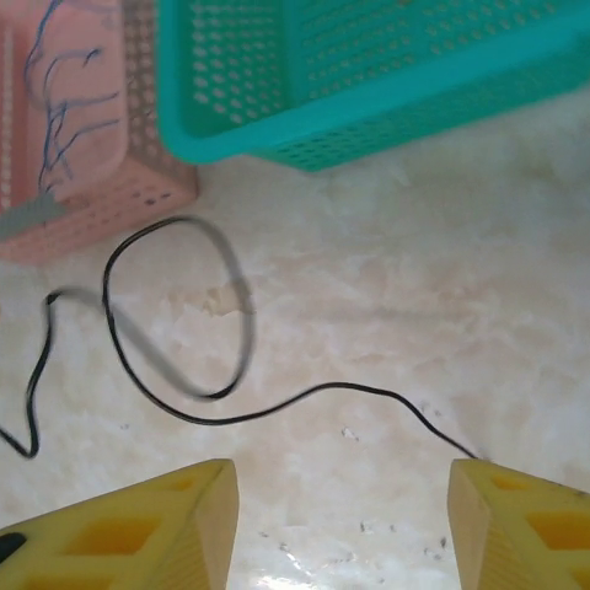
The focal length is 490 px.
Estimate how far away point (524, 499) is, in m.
0.07
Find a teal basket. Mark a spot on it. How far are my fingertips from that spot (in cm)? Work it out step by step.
Where the fingertips would meet: pixel (343, 482), depth ≈ 9.3 cm
Teal basket: pixel (309, 85), depth ≈ 34.9 cm
Ahead = object depth − fingertip depth = 34.9 − 9.3 = 25.6 cm
Right of the fingertips ≈ -2.4 cm
Down from the fingertips ≈ -19.1 cm
Straight-line distance = √(ahead² + right² + down²) = √(25.6² + (-2.4)² + (-19.1)²) = 32.0 cm
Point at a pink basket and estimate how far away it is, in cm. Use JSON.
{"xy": [60, 162], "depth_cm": 44.4}
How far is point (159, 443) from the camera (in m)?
0.34
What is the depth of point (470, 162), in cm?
29.8
